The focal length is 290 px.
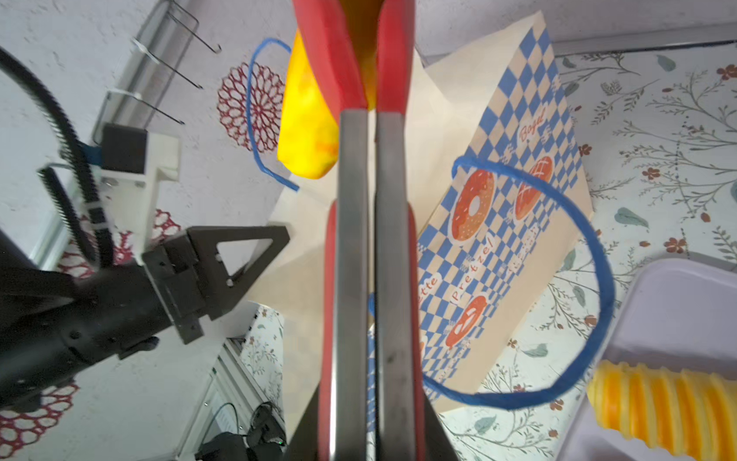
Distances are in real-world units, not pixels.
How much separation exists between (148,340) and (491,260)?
0.862 feet

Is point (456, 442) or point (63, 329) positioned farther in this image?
point (456, 442)

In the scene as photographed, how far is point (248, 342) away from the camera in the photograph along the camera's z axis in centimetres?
67.9

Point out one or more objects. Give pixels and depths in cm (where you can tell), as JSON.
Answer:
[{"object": "yellow-orange fake bread", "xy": [307, 123]}, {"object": "flat lilac tray", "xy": [702, 314], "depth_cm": 27.6}]

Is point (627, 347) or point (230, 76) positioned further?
point (230, 76)

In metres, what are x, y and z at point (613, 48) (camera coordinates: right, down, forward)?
(0.339, -0.236, 0.399)

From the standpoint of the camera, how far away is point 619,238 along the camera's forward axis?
33.2 centimetres

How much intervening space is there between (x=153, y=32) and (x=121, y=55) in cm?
5.9

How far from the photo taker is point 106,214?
0.21 meters

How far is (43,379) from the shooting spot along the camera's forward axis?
0.18 m

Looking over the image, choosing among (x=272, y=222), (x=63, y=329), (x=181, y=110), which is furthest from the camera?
(x=181, y=110)

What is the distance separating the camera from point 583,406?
306 millimetres

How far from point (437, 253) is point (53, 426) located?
31.06 inches

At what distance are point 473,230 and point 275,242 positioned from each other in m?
0.16

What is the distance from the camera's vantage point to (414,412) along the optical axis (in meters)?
0.06

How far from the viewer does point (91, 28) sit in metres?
0.43

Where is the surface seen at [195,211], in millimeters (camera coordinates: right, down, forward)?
(-354, -37, 602)

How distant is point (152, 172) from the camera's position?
8.19 inches
